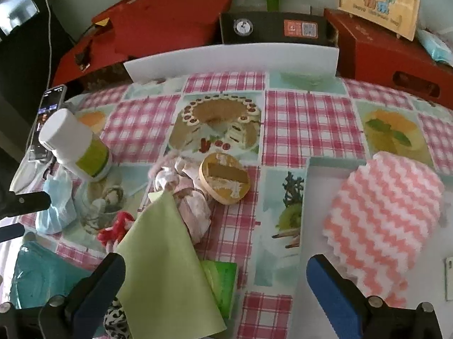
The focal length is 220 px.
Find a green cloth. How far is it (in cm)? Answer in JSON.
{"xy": [171, 274], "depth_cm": 15.7}
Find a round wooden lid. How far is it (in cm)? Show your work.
Pixel: (224, 179)
Edges: (202, 161), (245, 194)
Size in pixels = √((245 - 202)² + (194 - 161)²) = 54 px
Actual size ≈ 5.0 cm
Depth = focal length · actual size / size in pixels = 220 · 5.0 / 54 = 20.4 cm
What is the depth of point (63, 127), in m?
0.184
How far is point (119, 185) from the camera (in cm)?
25.4
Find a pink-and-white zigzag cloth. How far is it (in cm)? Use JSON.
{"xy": [384, 221], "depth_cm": 14.2}
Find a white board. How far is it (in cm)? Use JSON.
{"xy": [231, 60], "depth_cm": 32.2}
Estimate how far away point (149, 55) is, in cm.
35.2
